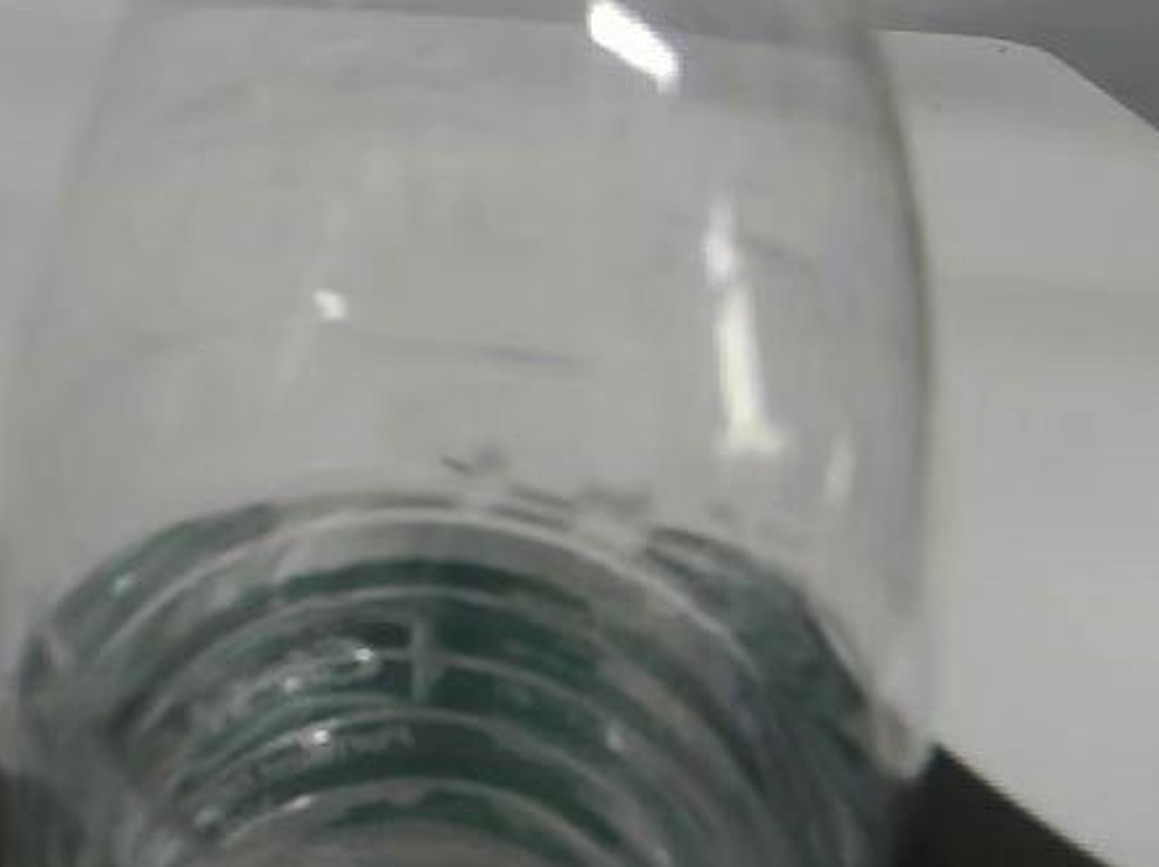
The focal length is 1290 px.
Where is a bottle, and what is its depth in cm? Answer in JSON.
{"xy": [374, 153], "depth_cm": 42.1}
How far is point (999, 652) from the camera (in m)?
0.24
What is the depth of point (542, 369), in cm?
32.0
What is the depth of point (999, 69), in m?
0.57
